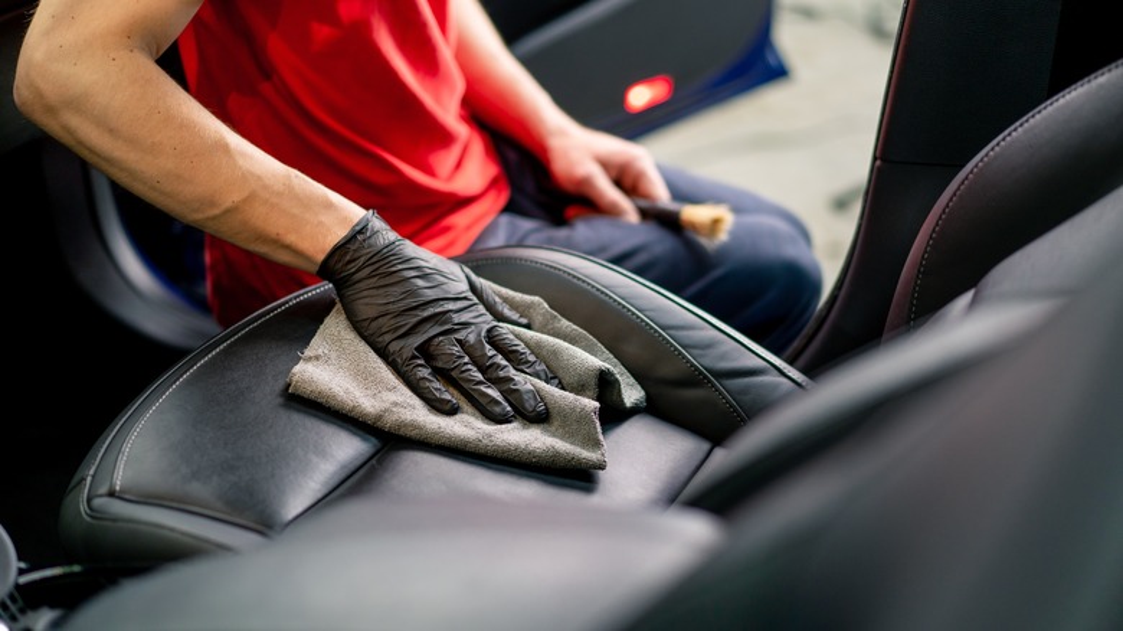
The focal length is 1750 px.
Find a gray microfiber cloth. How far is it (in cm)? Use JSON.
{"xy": [468, 430], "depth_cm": 120.2}
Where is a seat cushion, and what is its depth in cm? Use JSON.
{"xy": [320, 455], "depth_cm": 119.3}
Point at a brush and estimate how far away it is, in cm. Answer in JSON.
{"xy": [690, 216], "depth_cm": 151.2}
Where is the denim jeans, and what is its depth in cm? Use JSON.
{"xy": [681, 260], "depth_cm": 150.5}
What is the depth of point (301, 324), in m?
1.293
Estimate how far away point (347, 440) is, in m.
1.210
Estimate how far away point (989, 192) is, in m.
1.217
